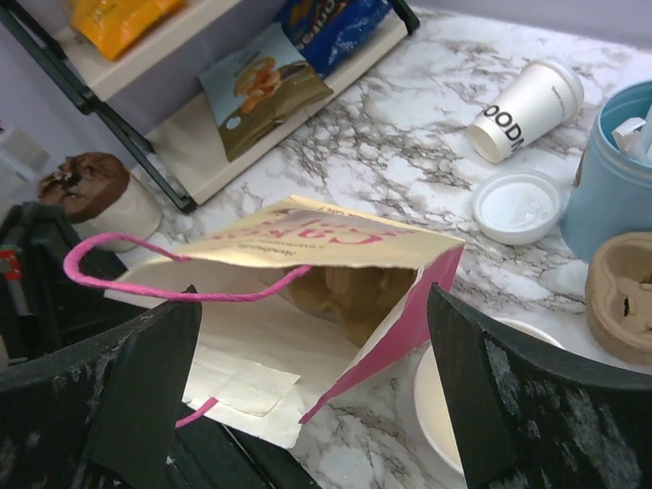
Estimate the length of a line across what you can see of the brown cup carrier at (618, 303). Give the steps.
Actual span ≈ 10.3 cm
Edge pixels: (618, 236), (618, 357)
Apparent span = 357 - 236 = 121 px
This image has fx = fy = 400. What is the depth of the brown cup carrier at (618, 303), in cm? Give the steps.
Depth = focal length × actual span / apparent span = 400 × 10.3 / 121 = 34.0 cm
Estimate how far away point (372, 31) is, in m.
0.64
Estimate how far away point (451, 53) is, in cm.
66.2
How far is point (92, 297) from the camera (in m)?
0.28
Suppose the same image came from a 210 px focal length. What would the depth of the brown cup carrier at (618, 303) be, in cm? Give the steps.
Depth = focal length × actual span / apparent span = 210 × 10.3 / 121 = 17.9 cm
